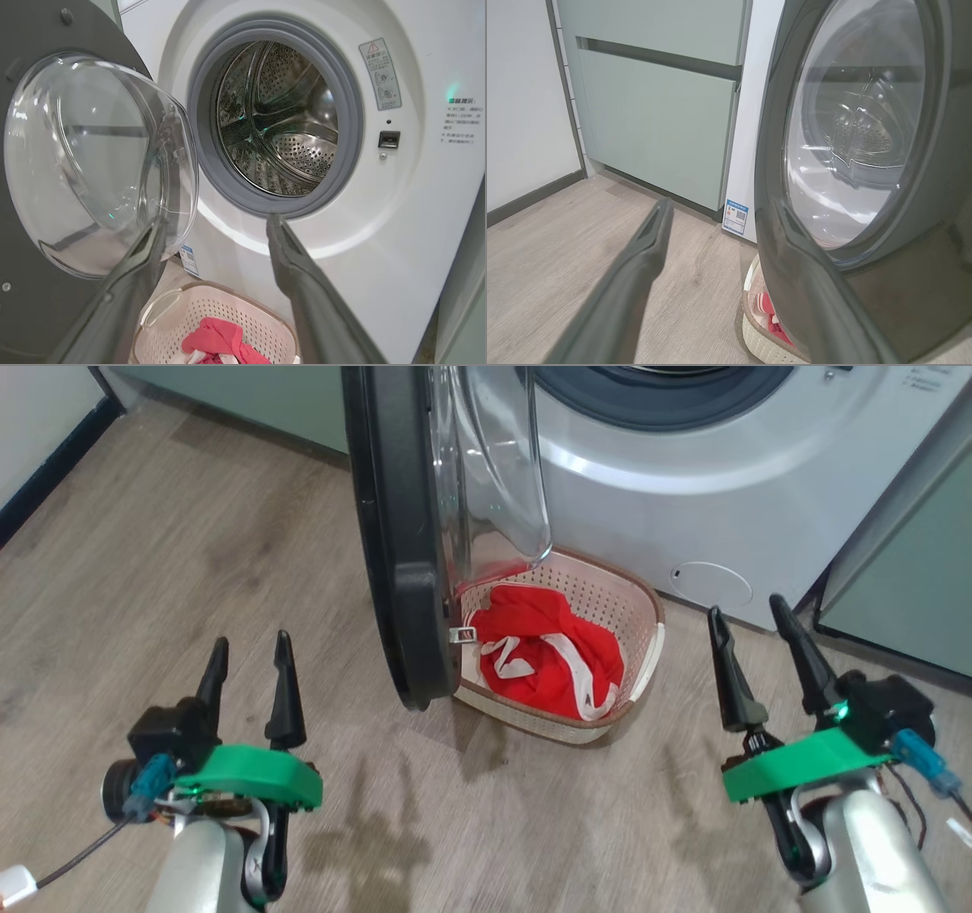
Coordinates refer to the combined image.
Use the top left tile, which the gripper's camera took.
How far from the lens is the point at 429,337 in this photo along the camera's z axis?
0.429m

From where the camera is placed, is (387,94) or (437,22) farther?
(387,94)

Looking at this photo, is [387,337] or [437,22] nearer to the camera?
[437,22]

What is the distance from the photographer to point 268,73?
72.8cm

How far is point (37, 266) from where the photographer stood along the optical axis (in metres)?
0.215

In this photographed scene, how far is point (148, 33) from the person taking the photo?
471 mm

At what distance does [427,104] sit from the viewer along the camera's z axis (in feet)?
0.928

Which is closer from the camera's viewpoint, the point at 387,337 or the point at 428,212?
the point at 428,212

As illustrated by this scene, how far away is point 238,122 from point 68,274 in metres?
0.608

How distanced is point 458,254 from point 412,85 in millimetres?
239

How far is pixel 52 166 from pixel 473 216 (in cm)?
48.7

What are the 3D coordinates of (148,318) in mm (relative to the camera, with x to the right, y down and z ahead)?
(-188, 278, 475)

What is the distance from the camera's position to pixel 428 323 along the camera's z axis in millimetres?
390

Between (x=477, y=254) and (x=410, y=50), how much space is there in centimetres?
26.8

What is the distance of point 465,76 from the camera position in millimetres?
258

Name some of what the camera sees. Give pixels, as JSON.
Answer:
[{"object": "washing machine door", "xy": [94, 152]}]

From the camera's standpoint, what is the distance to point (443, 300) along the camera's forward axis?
39.2 centimetres

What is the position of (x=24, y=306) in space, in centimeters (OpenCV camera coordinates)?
(-20.1, 11.6, 20.1)
